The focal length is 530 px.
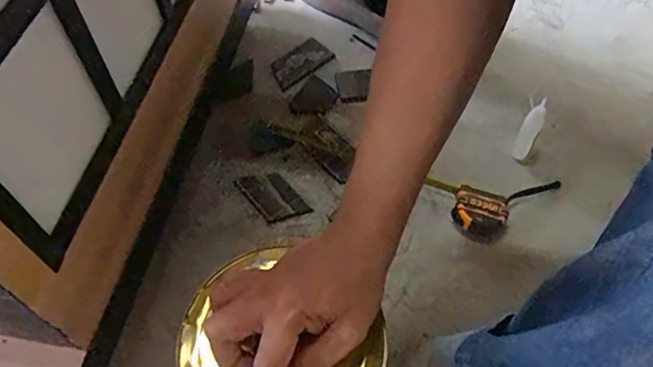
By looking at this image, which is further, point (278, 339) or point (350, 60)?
point (350, 60)

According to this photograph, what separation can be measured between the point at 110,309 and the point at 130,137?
0.597 ft

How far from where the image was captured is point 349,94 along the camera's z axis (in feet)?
2.772

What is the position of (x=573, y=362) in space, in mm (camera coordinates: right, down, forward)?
(130, 94, 281)

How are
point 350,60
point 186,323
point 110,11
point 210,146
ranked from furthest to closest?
point 350,60
point 210,146
point 110,11
point 186,323

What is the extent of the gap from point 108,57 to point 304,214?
32.1 cm

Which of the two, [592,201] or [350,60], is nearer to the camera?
[592,201]

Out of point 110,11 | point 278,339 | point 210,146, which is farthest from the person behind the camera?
point 210,146

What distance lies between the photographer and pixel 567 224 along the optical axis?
78.4 centimetres

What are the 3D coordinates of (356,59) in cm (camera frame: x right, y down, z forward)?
(5.0, -20.6, 88.8)

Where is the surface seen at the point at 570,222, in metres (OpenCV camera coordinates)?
(0.359, 0.057, 0.786)

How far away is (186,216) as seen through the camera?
0.705 m

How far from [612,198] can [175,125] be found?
0.637m

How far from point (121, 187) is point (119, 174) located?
14mm

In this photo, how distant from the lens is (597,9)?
33.30 inches

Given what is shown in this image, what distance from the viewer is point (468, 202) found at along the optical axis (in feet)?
2.250

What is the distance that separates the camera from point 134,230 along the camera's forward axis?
0.580 m

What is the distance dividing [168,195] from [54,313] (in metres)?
0.270

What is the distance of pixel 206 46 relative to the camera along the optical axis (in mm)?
705

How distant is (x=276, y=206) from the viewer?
0.725 m

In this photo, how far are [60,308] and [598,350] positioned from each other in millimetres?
424

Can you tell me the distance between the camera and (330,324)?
38.9cm

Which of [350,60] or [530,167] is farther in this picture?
[350,60]
